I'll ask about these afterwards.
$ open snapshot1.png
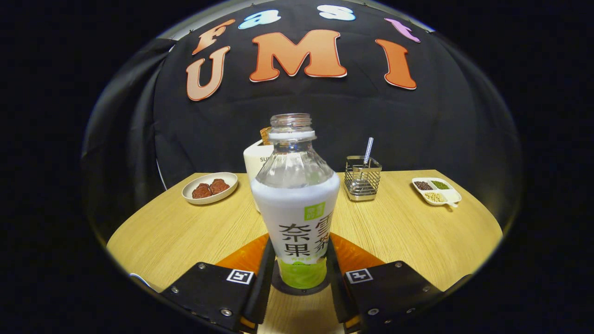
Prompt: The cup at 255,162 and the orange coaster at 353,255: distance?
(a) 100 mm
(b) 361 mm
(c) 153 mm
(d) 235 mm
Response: (d) 235 mm

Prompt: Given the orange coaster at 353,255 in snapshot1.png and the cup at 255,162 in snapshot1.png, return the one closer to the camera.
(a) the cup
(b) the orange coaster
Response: (b) the orange coaster

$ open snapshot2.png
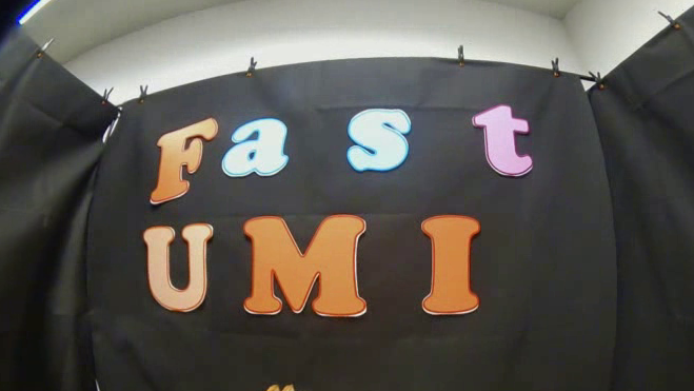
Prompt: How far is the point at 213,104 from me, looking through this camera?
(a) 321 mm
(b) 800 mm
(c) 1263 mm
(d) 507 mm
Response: (c) 1263 mm

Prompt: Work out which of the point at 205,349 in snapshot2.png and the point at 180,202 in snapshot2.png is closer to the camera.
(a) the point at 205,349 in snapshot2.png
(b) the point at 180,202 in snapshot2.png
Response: (a) the point at 205,349 in snapshot2.png

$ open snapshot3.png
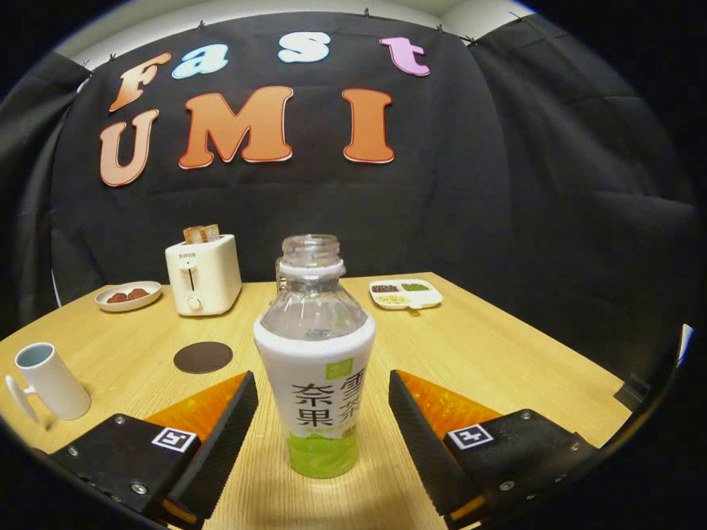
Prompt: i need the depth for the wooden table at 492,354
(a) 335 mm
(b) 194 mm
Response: (a) 335 mm

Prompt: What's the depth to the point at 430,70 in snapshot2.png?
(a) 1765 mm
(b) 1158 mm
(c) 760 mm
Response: (b) 1158 mm

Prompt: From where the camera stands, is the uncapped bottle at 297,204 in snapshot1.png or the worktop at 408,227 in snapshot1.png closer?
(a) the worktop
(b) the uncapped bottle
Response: (b) the uncapped bottle

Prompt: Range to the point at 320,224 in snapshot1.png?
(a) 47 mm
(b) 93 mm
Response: (b) 93 mm

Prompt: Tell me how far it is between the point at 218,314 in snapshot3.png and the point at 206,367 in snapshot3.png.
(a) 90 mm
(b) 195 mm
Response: (b) 195 mm

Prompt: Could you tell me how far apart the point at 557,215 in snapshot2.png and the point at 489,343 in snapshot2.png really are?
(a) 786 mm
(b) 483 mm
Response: (b) 483 mm

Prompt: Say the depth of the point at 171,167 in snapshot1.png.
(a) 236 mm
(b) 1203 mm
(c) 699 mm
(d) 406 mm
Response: (c) 699 mm

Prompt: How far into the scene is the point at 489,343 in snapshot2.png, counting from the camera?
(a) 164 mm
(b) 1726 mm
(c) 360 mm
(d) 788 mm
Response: (d) 788 mm

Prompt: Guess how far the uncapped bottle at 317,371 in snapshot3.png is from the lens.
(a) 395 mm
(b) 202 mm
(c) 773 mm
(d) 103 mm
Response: (d) 103 mm

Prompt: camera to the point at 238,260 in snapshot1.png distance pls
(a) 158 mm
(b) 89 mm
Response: (b) 89 mm

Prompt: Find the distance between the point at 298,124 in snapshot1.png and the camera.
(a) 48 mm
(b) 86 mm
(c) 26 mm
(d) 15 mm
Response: (b) 86 mm

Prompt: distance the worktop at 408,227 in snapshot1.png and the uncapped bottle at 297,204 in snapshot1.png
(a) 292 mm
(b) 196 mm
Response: (a) 292 mm

